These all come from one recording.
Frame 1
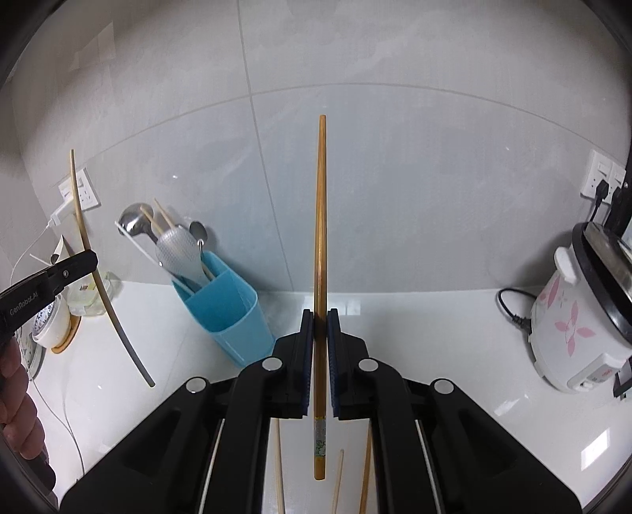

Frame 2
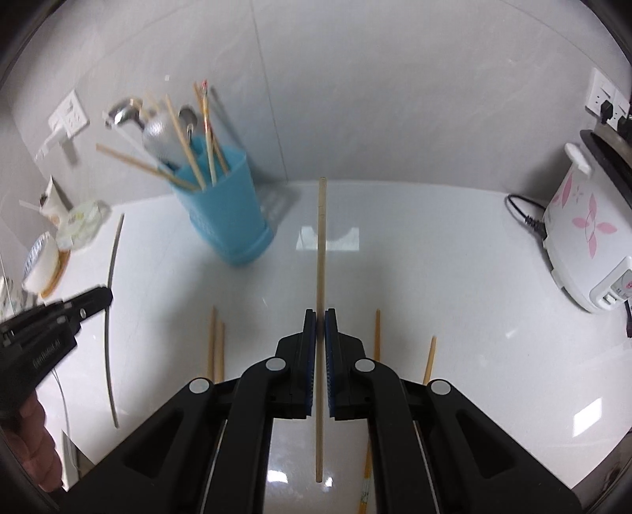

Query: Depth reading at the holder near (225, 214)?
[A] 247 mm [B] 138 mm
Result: A
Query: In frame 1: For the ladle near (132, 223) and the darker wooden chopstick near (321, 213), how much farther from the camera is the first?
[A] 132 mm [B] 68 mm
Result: A
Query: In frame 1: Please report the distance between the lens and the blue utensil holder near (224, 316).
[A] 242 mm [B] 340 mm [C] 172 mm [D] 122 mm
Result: B
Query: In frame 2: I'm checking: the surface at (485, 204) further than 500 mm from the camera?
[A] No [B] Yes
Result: A
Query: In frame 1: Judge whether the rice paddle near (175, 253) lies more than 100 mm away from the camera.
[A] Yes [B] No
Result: A
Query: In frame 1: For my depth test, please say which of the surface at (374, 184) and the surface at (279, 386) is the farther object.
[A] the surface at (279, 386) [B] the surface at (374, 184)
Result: B
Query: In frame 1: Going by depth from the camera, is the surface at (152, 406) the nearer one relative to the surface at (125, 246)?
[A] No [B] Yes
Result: B
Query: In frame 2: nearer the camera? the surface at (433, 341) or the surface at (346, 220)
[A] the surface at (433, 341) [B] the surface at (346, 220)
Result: A
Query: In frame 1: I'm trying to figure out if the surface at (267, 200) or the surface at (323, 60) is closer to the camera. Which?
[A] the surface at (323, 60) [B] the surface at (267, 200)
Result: A
